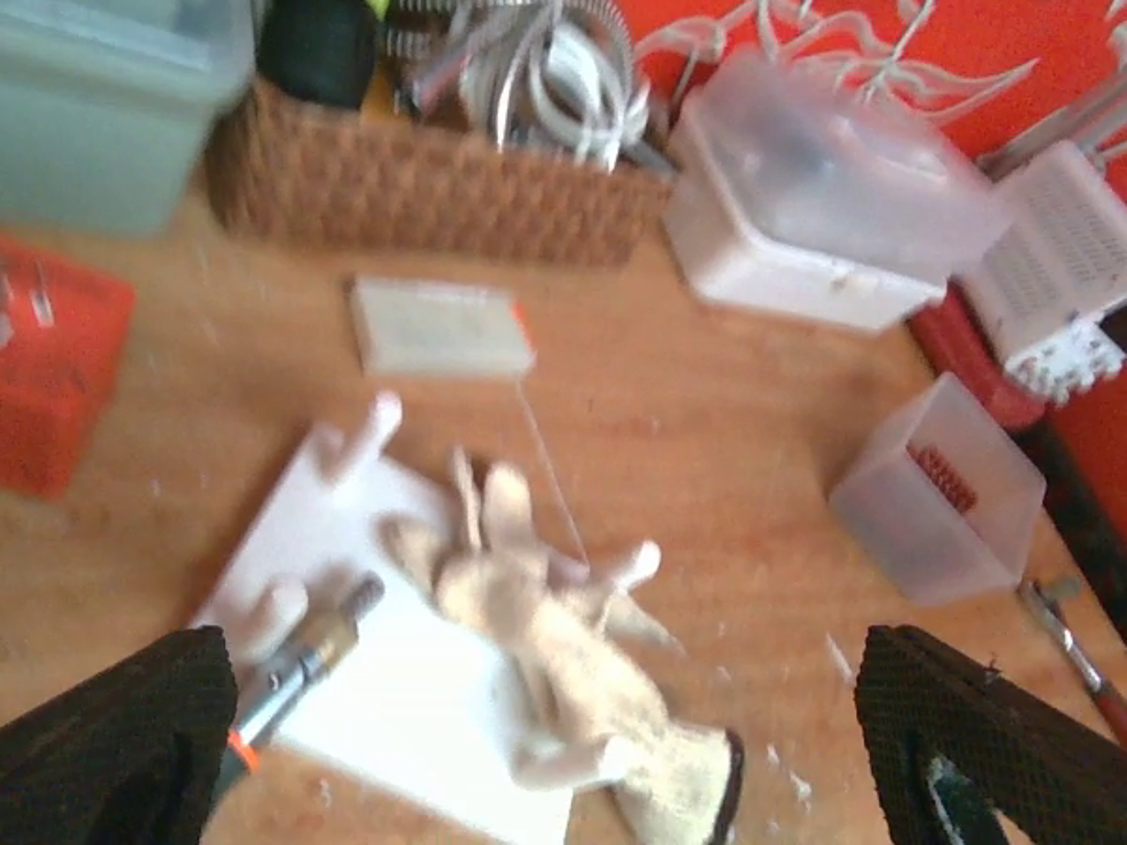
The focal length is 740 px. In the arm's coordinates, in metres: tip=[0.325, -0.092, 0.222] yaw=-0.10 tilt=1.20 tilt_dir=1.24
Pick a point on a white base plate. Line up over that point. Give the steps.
White base plate: pixel (423, 714)
Where the gripper would land: below the picture
Gap right in the picture ≈ 0.056 m
Gap up in the picture ≈ 0.050 m
Picture right, in the arm's axes = (cos(yaw), sin(yaw)) = (cos(-0.10), sin(-0.10)) = (0.995, -0.100)
Picture up, in the arm's axes = (-sin(yaw), cos(yaw)) = (0.100, 0.995)
Move = gap right × picture right + gap up × picture up = 0.056 × (0.995, -0.100) + 0.050 × (0.100, 0.995) = (0.061, 0.044) m
Target = tip + move = (0.325, -0.092) + (0.061, 0.044) = (0.386, -0.048) m
Length of the move = √(0.061² + 0.044²) = 0.075 m
Already lined up (within 0.02 m)? 0.075 ≥ 0.02, so no
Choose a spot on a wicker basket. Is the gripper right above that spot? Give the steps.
Wicker basket: pixel (297, 169)
Where the gripper would land: below the picture
Gap right in the picture ≈ -0.051 m
Gap up in the picture ≈ 0.262 m
Picture right, in the arm's axes = (cos(yaw), sin(yaw)) = (cos(-0.10), sin(-0.10)) = (0.995, -0.100)
Picture up, in the arm's axes = (-sin(yaw), cos(yaw)) = (0.100, 0.995)
Move = gap right × picture right + gap up × picture up = -0.051 × (0.995, -0.100) + 0.262 × (0.100, 0.995) = (-0.025, 0.266) m
Target = tip + move = (0.325, -0.092) + (-0.025, 0.266) = (0.300, 0.174) m
Length of the move = √((-0.025)² + 0.266²) = 0.267 m
Lined up (within 0.02 m)? 0.267 ≥ 0.02, so no
